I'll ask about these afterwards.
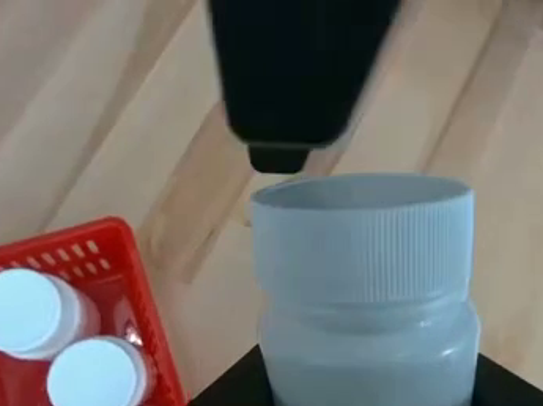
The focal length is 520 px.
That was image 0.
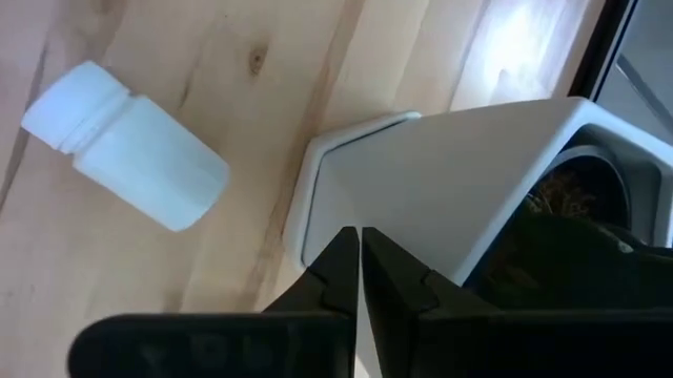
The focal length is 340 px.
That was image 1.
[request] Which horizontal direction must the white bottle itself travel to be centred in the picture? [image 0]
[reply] right
